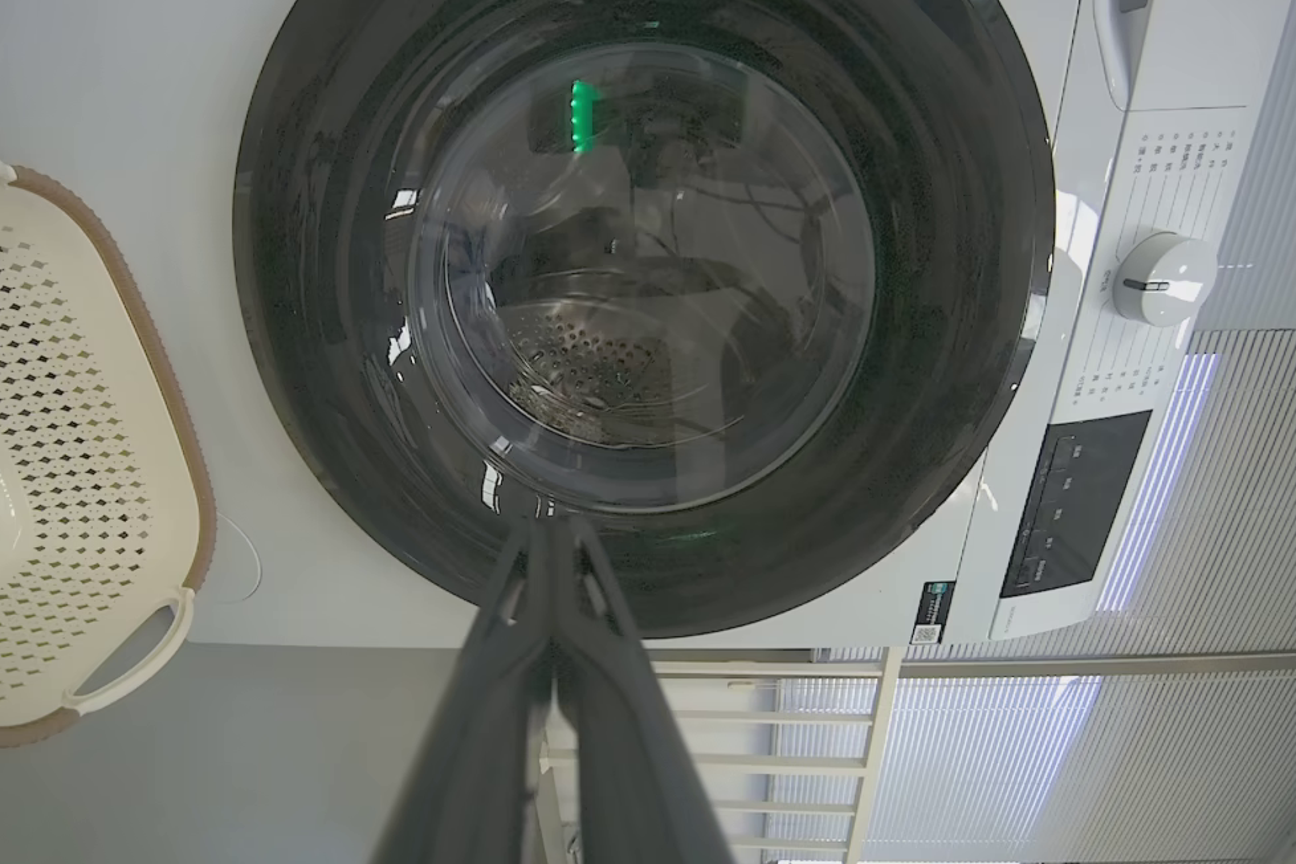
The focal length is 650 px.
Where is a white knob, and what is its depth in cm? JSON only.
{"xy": [1162, 274], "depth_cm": 36.0}
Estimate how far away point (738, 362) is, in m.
0.44
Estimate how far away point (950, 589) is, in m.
0.47
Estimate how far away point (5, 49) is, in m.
0.38
